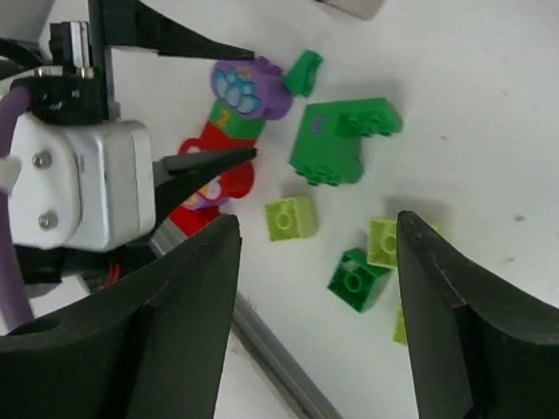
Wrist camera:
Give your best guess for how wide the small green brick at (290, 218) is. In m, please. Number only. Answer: 0.037
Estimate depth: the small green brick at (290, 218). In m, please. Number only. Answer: 0.393
